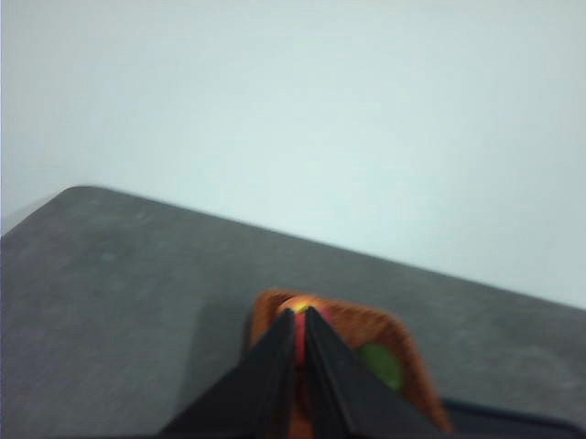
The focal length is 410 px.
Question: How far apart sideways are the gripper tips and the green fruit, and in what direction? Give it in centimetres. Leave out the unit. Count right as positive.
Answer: +8.8

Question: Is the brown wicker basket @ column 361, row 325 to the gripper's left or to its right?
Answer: right

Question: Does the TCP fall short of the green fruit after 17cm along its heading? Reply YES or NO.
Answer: YES.

